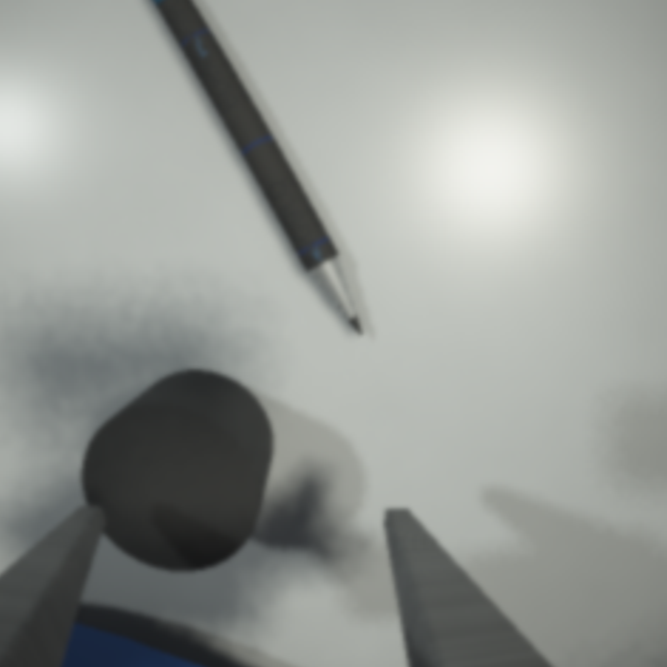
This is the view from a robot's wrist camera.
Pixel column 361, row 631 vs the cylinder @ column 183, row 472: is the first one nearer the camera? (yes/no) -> No
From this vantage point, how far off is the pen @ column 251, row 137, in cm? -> 12.2 centimetres
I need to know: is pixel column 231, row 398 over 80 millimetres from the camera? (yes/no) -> Yes
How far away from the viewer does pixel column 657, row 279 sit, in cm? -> 13.8 centimetres
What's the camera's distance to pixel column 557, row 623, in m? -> 0.154 metres
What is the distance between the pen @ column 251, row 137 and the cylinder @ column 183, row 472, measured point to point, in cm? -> 7.8 centimetres
